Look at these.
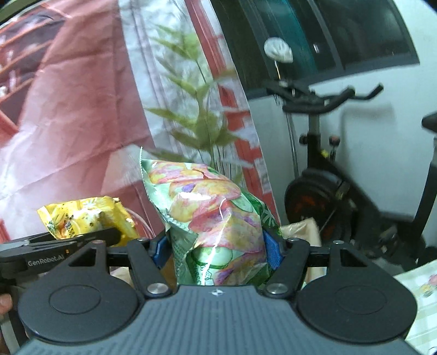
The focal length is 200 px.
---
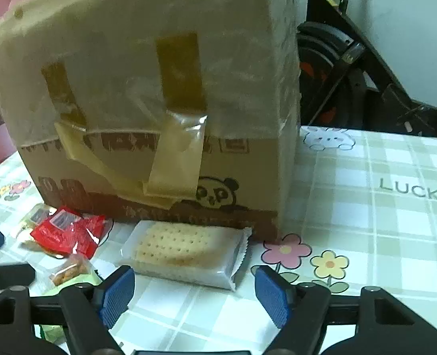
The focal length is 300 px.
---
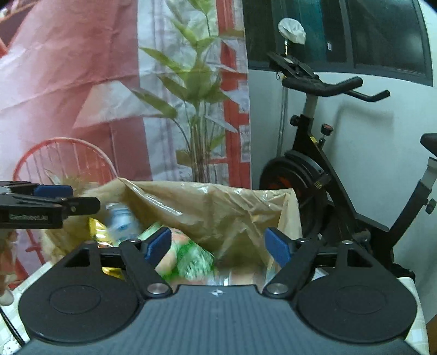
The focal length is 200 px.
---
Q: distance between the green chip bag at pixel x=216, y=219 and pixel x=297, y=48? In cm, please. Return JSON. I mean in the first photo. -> {"result_cm": 144.7}
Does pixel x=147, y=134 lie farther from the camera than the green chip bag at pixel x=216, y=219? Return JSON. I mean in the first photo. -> {"result": true}
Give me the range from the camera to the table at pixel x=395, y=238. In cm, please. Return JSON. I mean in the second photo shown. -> {"result_cm": 22.0}
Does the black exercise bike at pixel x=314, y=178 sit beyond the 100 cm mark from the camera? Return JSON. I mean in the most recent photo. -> {"result": false}
